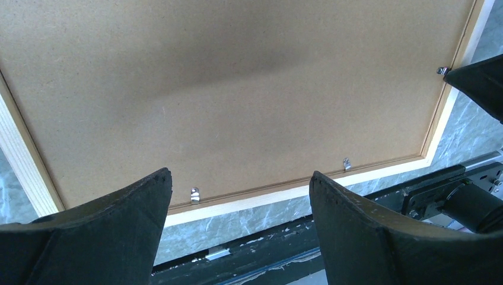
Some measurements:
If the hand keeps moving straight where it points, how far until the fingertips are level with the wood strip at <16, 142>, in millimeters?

37 mm from the fingertips.

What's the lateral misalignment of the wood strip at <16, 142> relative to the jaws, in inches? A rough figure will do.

7 in left to line up with the wood strip at <16, 142>.

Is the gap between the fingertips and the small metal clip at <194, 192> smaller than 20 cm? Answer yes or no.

Yes

